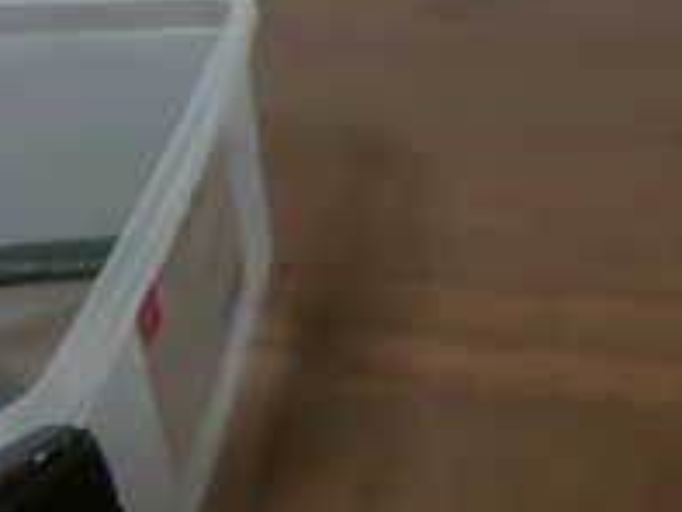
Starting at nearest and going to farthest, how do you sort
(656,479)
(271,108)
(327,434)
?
(656,479)
(327,434)
(271,108)

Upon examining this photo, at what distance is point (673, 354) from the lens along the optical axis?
0.334m

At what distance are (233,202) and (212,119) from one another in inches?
1.57

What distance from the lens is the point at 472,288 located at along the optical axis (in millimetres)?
372

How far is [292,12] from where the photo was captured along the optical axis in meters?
0.546

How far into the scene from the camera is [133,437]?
0.858 ft

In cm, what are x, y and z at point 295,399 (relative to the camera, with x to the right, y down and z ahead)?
(-1.1, 4.1, 34.9)

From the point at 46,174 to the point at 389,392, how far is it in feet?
0.441

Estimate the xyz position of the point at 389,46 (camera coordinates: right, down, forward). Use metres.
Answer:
(0.022, -0.093, 0.505)

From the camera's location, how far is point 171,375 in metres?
0.287

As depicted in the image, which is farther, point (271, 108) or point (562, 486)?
point (271, 108)

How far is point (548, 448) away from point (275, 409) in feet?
0.268

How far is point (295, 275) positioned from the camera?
39.3 cm

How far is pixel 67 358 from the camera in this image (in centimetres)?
23.7

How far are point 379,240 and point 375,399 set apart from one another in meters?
0.074

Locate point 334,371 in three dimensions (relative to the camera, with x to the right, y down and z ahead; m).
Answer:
(0.000, 0.034, 0.355)

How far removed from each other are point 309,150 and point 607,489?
0.198m

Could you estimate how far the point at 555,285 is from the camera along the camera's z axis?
14.43 inches

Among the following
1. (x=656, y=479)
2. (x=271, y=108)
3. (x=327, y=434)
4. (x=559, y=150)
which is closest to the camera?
(x=656, y=479)

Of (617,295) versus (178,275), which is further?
(617,295)

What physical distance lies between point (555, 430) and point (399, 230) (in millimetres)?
109

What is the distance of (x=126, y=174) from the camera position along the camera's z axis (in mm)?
385

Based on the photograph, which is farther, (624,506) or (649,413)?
(649,413)
